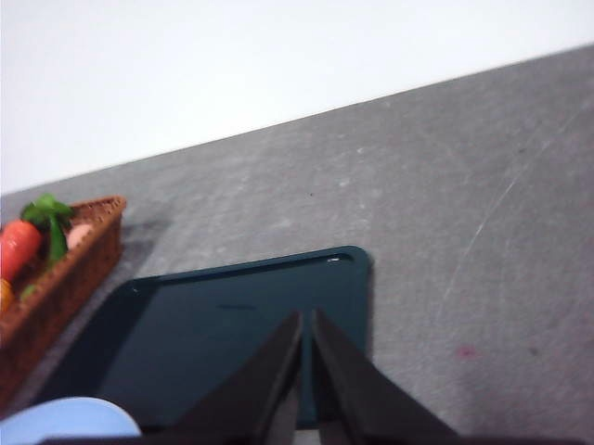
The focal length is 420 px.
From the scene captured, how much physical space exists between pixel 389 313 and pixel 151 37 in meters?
0.629

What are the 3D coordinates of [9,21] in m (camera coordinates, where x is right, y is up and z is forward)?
(-0.507, 0.344, 0.715)

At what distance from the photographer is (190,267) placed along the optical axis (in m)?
0.436

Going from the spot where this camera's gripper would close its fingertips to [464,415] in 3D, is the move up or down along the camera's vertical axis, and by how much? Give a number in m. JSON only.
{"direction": "down", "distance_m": 0.075}

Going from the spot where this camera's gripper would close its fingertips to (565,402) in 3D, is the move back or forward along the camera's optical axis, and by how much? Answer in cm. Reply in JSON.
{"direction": "forward", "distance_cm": 9.1}

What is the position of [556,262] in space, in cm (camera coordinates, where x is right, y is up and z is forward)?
(17.6, -2.9, 29.4)

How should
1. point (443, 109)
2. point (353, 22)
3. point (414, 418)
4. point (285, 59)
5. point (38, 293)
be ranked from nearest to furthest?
1. point (414, 418)
2. point (38, 293)
3. point (443, 109)
4. point (353, 22)
5. point (285, 59)

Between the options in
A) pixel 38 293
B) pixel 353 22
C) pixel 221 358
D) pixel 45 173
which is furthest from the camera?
pixel 45 173

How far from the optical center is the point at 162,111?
0.771m

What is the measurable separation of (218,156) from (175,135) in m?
0.135

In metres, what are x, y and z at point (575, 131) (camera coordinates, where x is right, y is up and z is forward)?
(0.277, 0.092, 0.428)

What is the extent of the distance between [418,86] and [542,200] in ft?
1.273

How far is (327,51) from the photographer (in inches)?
26.52

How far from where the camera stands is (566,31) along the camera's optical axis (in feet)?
2.008

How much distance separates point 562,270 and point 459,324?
83 millimetres

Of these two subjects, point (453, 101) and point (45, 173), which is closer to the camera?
point (453, 101)

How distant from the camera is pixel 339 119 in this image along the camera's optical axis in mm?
681

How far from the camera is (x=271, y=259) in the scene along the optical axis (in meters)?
0.393

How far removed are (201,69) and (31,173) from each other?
46.5 cm

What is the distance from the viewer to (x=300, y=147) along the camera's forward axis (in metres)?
0.628

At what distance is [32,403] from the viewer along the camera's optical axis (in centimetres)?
33.3

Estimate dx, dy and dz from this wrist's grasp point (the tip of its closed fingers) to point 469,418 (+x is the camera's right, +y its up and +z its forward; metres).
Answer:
(0.086, -0.075, 0.100)

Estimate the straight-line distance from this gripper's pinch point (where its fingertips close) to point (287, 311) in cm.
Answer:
21.1

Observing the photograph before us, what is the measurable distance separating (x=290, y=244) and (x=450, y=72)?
1.433 feet

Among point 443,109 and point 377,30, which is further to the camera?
point 377,30

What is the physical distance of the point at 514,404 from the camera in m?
0.221

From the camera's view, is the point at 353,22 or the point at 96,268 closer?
the point at 96,268
